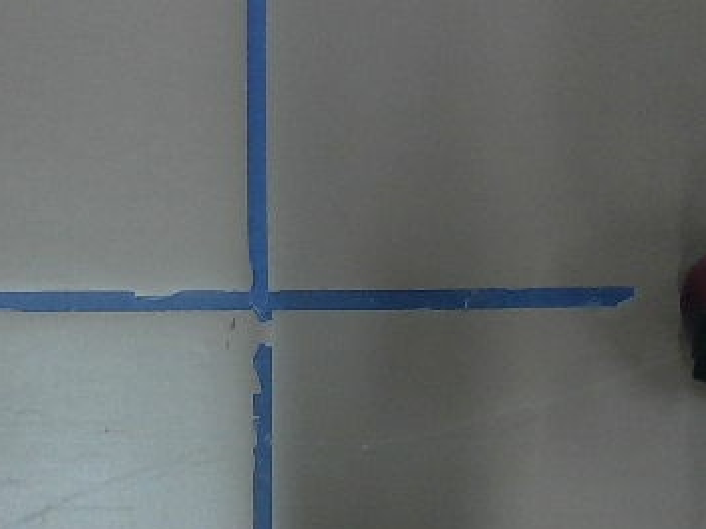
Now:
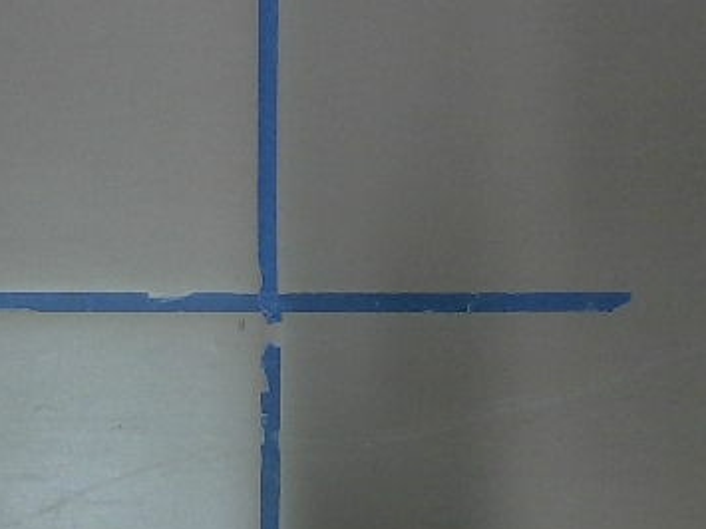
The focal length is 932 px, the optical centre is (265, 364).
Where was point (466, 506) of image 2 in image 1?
[465, 509]
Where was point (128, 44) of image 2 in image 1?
[111, 34]
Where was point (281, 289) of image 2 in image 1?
[272, 287]
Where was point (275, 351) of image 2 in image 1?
[267, 350]
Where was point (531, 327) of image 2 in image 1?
[532, 323]
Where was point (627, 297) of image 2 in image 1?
[630, 292]
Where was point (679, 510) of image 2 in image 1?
[685, 511]
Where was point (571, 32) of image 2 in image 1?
[571, 18]
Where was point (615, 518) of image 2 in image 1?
[619, 520]
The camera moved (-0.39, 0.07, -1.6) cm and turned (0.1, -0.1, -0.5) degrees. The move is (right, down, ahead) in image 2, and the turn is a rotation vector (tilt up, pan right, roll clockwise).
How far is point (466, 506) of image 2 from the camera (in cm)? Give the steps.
Match in image 1: (465, 509)
Lens distortion: small
Corrected for the turn = (465, 509) rotated by (-0.1, 0.1, 0.5) degrees = (465, 512)
Shift in y = 512 - 506 = 6 px, too small to triangulate
Estimated depth: about 48.7 cm
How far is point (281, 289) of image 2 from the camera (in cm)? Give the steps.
Match in image 1: (272, 287)
Lens distortion: small
Corrected for the turn = (272, 287) rotated by (-0.1, 0.1, 0.5) degrees = (274, 289)
Shift in x = 274 - 281 = -7 px, too small to triangulate
Estimated depth: about 47.5 cm
